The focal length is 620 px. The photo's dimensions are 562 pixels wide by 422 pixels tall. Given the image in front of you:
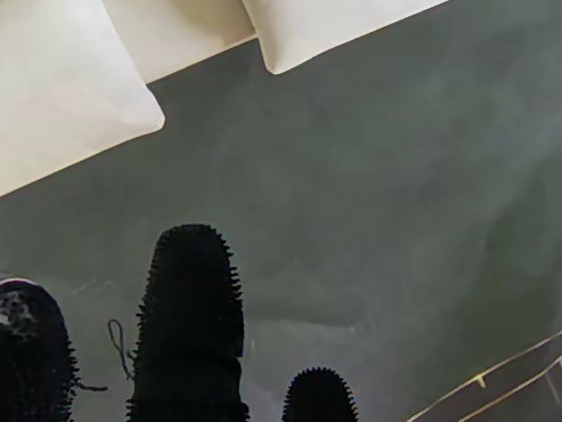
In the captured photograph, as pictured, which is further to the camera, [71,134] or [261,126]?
[261,126]

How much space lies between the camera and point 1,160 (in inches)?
21.61

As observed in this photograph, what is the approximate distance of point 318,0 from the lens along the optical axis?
65.6 centimetres

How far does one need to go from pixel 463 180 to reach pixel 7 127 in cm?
48.7

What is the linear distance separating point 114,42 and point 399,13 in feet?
1.005

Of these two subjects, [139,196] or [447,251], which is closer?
[139,196]

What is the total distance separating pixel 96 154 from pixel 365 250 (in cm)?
30.4

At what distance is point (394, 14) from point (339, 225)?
0.781ft

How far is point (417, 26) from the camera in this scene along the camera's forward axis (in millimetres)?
706

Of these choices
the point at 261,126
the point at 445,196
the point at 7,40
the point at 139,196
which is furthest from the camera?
the point at 445,196

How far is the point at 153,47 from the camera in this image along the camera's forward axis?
1.960 feet

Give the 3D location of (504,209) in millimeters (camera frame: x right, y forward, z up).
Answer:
(276, 751, 1)

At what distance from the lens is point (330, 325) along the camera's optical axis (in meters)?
0.691

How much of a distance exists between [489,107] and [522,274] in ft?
0.691

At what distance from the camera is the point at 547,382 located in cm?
76.4

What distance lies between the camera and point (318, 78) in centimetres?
67.1

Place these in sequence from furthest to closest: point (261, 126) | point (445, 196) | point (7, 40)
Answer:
point (445, 196) > point (261, 126) > point (7, 40)

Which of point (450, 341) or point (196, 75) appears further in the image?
point (450, 341)

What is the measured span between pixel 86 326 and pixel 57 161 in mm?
151

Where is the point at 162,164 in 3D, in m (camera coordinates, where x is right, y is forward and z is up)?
(-0.111, 0.603, 0.042)

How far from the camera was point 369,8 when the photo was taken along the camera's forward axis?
0.678 meters

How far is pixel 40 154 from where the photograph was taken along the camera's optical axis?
0.561 meters

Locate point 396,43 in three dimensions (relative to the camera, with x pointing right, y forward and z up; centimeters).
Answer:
(12.9, 70.0, 18.4)
